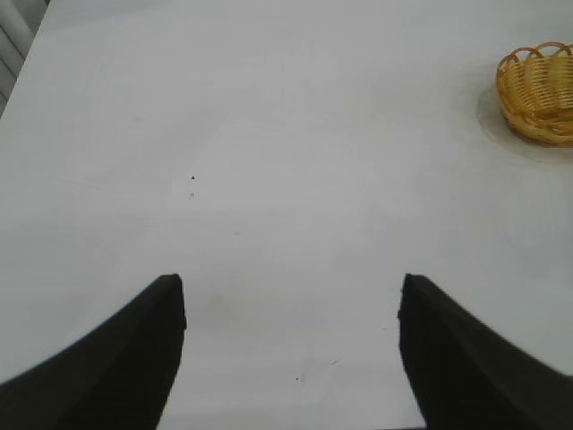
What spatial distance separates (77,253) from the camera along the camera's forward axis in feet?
1.171

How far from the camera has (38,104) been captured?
17.68 inches

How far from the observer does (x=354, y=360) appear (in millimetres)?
314

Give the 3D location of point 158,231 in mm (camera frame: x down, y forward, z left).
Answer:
(23, 369, 106)

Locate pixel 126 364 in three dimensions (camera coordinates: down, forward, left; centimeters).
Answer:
(2.9, 8.5, 3.0)

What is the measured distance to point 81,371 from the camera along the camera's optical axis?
0.076m

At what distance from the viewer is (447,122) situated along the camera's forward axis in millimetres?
443

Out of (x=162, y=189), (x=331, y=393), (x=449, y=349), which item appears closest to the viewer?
(x=449, y=349)

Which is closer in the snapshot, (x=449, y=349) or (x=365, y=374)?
(x=449, y=349)

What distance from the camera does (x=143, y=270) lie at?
34.9 cm

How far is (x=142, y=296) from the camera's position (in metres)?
0.105

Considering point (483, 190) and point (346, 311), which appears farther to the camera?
point (483, 190)

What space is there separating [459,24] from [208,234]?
0.382 metres

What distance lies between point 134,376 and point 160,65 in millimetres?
445

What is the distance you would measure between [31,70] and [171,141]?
185 millimetres

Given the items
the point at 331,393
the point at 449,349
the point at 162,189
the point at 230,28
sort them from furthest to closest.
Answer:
the point at 230,28
the point at 162,189
the point at 331,393
the point at 449,349

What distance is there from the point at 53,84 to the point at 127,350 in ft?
1.499

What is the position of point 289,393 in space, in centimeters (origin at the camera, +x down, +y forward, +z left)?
(12.4, 30.1, 0.2)

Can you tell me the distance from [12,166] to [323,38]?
0.335 m

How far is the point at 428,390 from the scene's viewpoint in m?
0.103

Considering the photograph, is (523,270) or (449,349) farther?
(523,270)

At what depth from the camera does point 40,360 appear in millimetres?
311

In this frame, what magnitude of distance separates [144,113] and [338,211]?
0.211 meters
